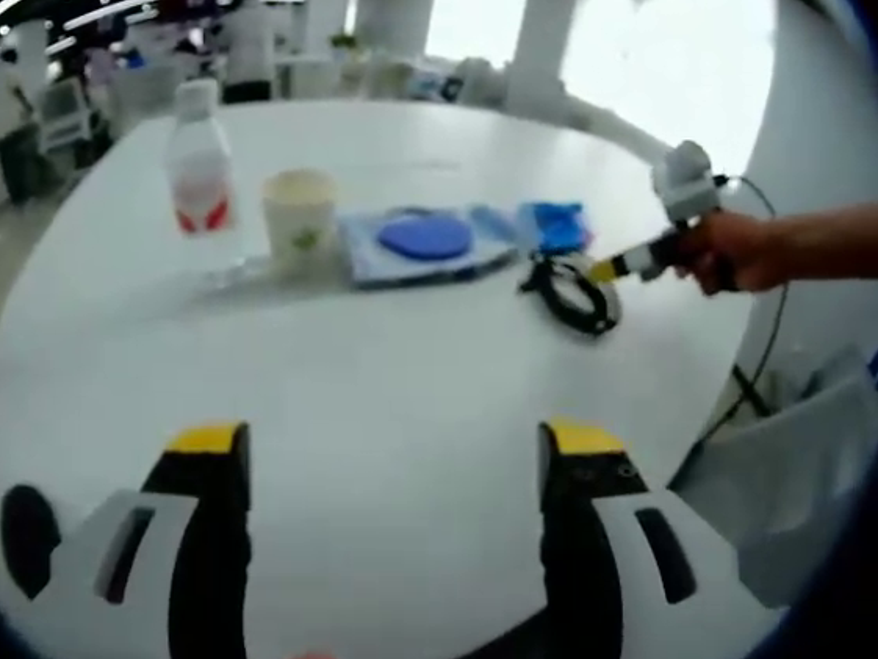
Question: If the gripper drifted off the bottle at pixel (x=199, y=160) and ended up over the blue disc, which way did it drift, right or left?
A. left
B. right
Answer: B.

Question: Does the bottle at pixel (x=199, y=160) lie within pixel columns width / 2 to width?
A. no
B. yes
Answer: A.

Question: Imagine arms parked at each side of the frame. Which arm, left or right, would need to stretch more to reach the paper cup?
A. right
B. left
Answer: A.

Question: Would `dist(the blue disc) > dist(the bottle at pixel (x=199, y=160))` evaluate to true, with dist measured from the camera?
A. yes
B. no
Answer: A.

Question: Which vertical rule-of-thirds line is the paper cup farther from: left or right?
A. right
B. left
Answer: A.

